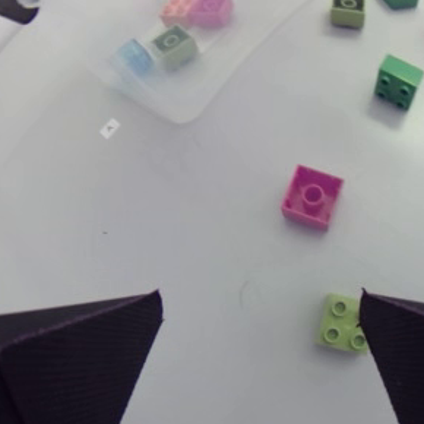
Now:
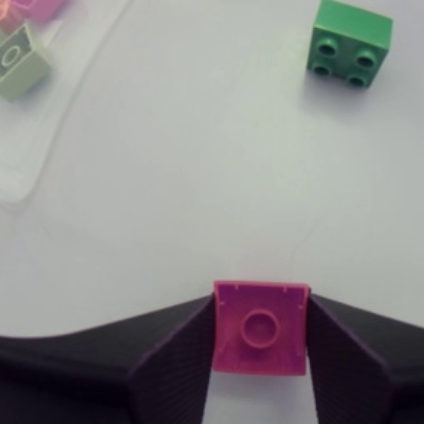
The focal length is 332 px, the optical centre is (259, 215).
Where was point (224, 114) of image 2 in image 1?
[322, 107]
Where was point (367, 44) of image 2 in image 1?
[406, 82]
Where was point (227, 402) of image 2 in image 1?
[282, 264]
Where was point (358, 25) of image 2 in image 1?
[403, 71]
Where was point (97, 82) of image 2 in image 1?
[248, 71]
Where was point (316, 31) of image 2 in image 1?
[380, 71]
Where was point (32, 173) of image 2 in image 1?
[195, 111]
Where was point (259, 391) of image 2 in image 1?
[305, 261]
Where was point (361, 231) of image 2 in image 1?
[385, 184]
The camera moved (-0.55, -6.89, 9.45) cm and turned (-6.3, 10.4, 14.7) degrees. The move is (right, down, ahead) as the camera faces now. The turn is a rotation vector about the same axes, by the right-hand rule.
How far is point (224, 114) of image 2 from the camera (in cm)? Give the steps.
In image 1: (322, 107)
Lens distortion: too large to triangulate
Depth ≈ 14.1 cm
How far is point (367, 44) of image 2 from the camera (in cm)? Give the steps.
In image 1: (406, 82)
Lens distortion: too large to triangulate
Depth ≈ 11.2 cm
